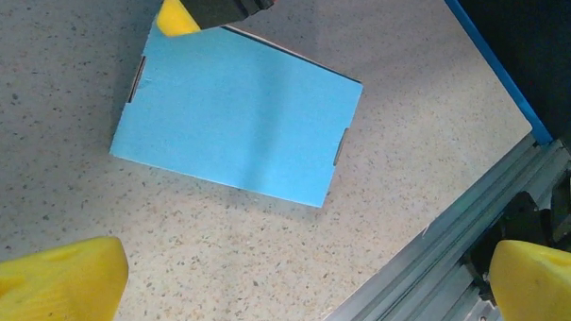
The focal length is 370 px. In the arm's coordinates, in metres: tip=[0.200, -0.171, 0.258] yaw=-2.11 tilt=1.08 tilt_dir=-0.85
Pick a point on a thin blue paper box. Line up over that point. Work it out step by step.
Thin blue paper box: pixel (225, 108)
Spot straight below the gripper: (151, 307)
Error right in the image ≈ 0.021 m
Error up in the image ≈ 0.154 m
Image right, in the arm's axes = (cos(yaw), sin(yaw)) = (cos(-2.11), sin(-2.11)) = (-0.513, -0.858)
Image up, in the arm's axes = (-sin(yaw), cos(yaw)) = (0.858, -0.513)
Move = error right × image right + error up × image up = 0.021 × (-0.513, -0.858) + 0.154 × (0.858, -0.513) = (0.121, -0.097) m
Target = tip + move = (0.200, -0.171) + (0.121, -0.097) = (0.321, -0.268) m
Length of the move = √(0.121² + (-0.097)²) = 0.155 m
Already lined up (within 0.02 m)? 0.155 ≥ 0.02, so no
